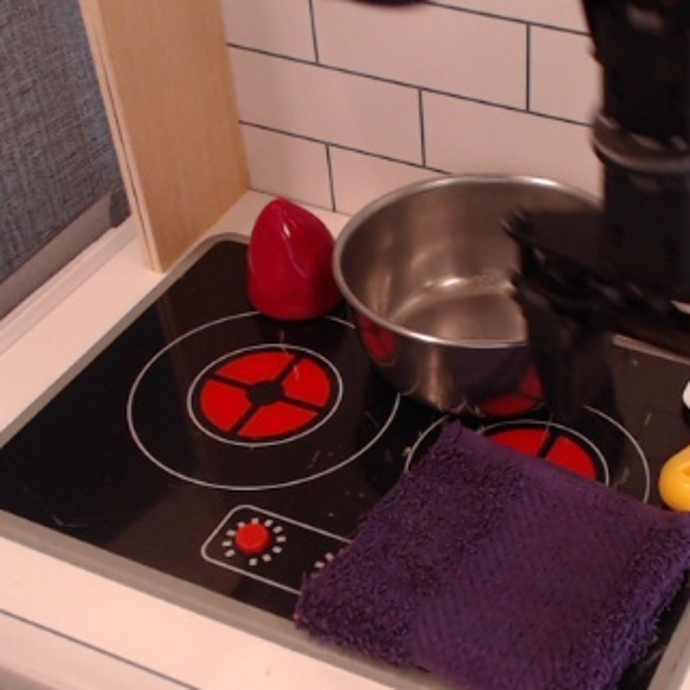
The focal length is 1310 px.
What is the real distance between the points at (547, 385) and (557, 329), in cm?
2.6
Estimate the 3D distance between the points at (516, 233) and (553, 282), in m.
0.02
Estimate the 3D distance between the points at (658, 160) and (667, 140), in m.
0.007
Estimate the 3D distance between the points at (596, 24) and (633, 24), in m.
0.02
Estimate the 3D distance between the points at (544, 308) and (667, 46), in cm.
9.8
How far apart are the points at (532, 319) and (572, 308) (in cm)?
1.3
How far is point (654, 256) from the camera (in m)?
0.37
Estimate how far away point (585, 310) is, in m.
0.40
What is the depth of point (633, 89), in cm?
33.5
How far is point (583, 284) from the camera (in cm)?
40.5
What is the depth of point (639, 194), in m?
0.35
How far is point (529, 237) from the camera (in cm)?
39.4
